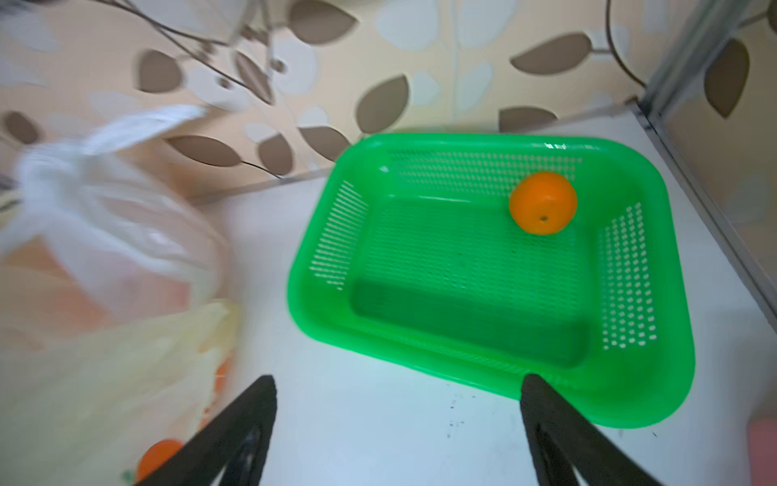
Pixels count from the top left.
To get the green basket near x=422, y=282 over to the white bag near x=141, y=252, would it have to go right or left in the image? left
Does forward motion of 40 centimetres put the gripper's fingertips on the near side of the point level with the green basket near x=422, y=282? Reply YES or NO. NO
